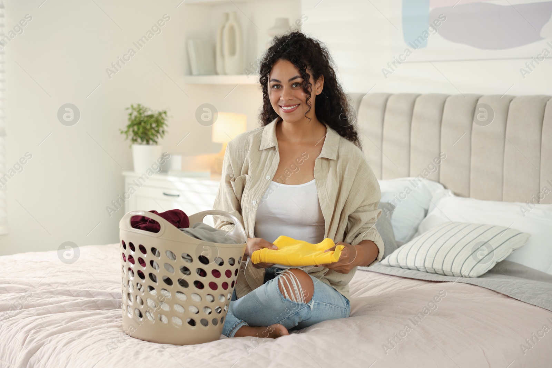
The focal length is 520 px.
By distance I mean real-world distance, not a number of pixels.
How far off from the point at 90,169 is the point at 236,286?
2216 millimetres

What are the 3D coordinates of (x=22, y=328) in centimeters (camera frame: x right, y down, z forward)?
(-64, 37, 131)

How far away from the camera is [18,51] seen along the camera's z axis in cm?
307

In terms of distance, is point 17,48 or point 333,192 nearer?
point 333,192

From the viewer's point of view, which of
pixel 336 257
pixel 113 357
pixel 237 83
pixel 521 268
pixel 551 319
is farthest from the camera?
pixel 237 83

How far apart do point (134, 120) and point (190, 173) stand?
1.70 ft

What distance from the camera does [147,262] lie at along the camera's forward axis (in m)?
1.18

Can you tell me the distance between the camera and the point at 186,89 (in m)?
3.93

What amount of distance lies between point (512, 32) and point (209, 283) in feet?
6.38

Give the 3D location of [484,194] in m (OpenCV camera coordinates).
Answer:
(0.97, 0.05, 2.40)

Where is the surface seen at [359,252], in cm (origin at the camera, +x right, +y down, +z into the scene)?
(24, 20, 148)

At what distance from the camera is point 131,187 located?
355cm

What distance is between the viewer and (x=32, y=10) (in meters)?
3.10

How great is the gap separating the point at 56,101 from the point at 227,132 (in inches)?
42.5

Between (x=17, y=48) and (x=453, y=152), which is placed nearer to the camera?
(x=453, y=152)

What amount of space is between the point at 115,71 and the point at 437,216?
234cm

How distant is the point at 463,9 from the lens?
2.51m

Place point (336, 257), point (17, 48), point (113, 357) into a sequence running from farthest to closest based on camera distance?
point (17, 48) > point (336, 257) > point (113, 357)

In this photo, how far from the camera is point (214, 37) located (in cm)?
399

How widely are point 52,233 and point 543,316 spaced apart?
282cm

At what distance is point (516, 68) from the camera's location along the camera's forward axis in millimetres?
2404

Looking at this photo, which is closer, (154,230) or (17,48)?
(154,230)

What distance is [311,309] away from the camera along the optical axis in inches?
54.3
